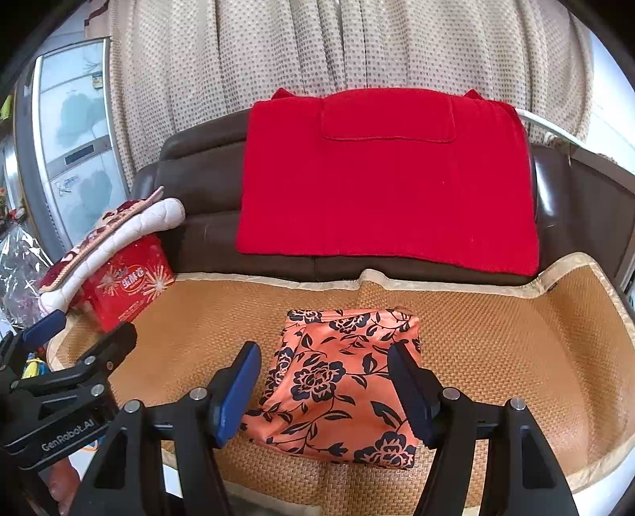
measured depth of pixel (133,240) (mm)	514
depth to the folded floral cloth located at (341,377) (mm)	319
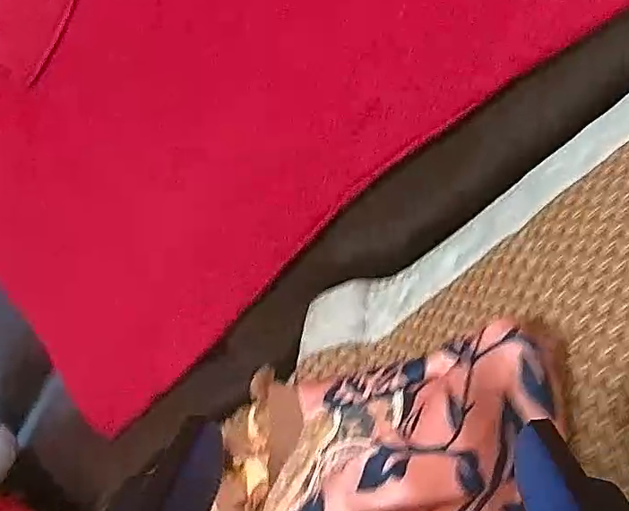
measured depth of pixel (515,209) (mm)	270
depth to pixel (391,154) (mm)	358
